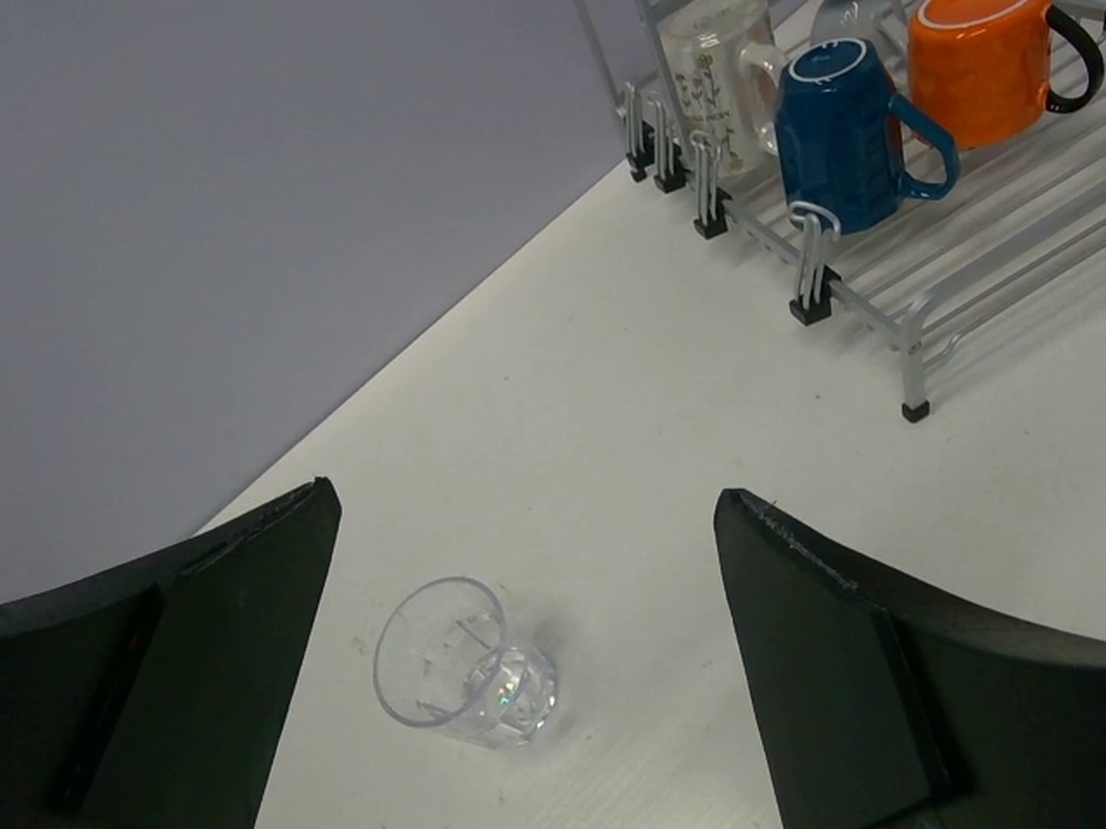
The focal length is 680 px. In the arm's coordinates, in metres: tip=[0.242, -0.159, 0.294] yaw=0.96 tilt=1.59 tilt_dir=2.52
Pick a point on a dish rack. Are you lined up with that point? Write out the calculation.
Dish rack: at (1004, 251)
Spot straight below the gripper: (759, 787)
Offset right in the picture ~ 0.196 m
Offset up in the picture ~ 0.235 m
Picture right, in the arm's axes = (cos(yaw), sin(yaw)) = (cos(0.96), sin(0.96)) = (0.574, 0.819)
Picture up, in the arm's axes = (-sin(yaw), cos(yaw)) = (-0.819, 0.574)
Move = offset right * picture right + offset up * picture up = 0.196 * (0.574, 0.819) + 0.235 * (-0.819, 0.574) = (-0.080, 0.295) m
Goal = tip + move = (0.242, -0.159) + (-0.080, 0.295) = (0.162, 0.136) m
Distance to move = sqrt((-0.080)**2 + 0.295**2) = 0.306 m
Lined up (within 0.02 m)? 0.306 >= 0.02, so no
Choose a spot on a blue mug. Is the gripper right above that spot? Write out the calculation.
Blue mug: at (839, 113)
Spot straight below the gripper: (759, 787)
Offset right in the picture ~ 0.139 m
Offset up in the picture ~ 0.343 m
Picture right, in the arm's axes = (cos(yaw), sin(yaw)) = (cos(0.96), sin(0.96)) = (0.574, 0.819)
Picture up, in the arm's axes = (-sin(yaw), cos(yaw)) = (-0.819, 0.574)
Move = offset right * picture right + offset up * picture up = 0.139 * (0.574, 0.819) + 0.343 * (-0.819, 0.574) = (-0.201, 0.311) m
Goal = tip + move = (0.242, -0.159) + (-0.201, 0.311) = (0.041, 0.152) m
Distance to move = sqrt((-0.201)**2 + 0.311**2) = 0.370 m
Lined up (within 0.02 m)? 0.370 >= 0.02, so no
